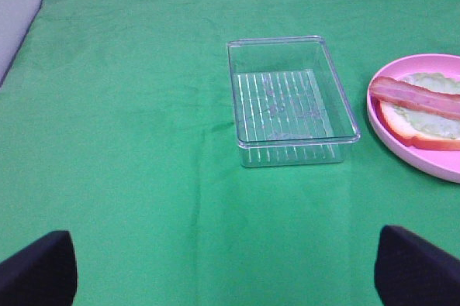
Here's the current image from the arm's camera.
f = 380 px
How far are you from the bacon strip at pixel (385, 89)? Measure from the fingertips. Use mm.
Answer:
431 mm
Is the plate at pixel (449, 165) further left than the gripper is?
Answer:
no
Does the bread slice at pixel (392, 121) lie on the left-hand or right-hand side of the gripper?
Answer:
right
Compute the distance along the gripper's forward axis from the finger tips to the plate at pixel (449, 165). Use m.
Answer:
0.301 m
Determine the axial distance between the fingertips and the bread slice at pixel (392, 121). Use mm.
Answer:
340 mm
